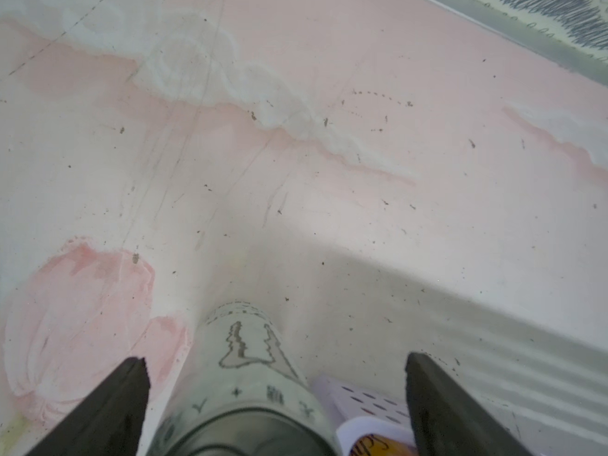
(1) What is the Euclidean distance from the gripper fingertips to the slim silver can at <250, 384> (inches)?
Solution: 0.5 in.
